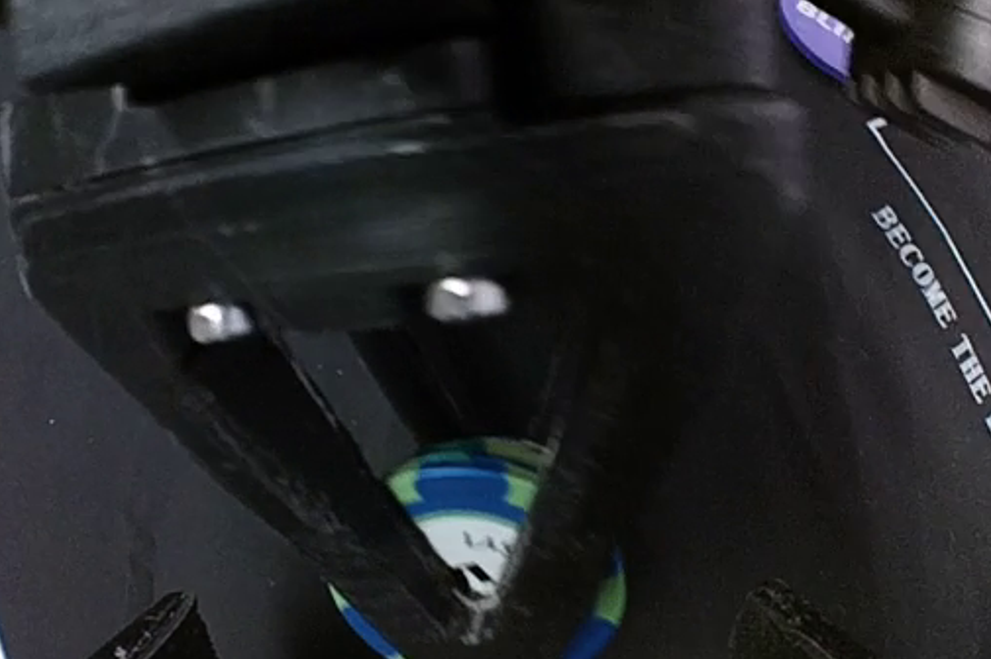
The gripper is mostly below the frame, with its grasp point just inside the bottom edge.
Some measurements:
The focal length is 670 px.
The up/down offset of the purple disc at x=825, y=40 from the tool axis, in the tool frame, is 3 inches up.
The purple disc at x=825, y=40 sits 7 inches from the gripper's fingertips.
